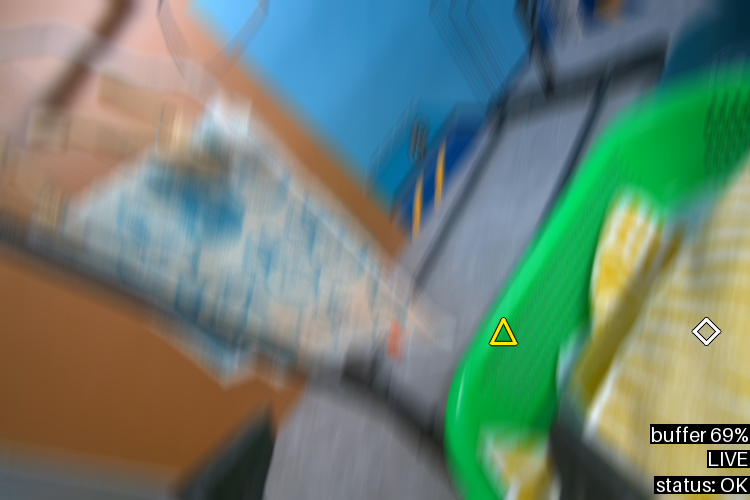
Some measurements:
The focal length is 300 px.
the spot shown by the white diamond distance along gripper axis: 5.4 cm
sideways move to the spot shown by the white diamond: right 14.4 cm
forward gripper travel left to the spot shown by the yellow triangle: 15.1 cm
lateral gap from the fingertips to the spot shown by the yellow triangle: right 8.1 cm
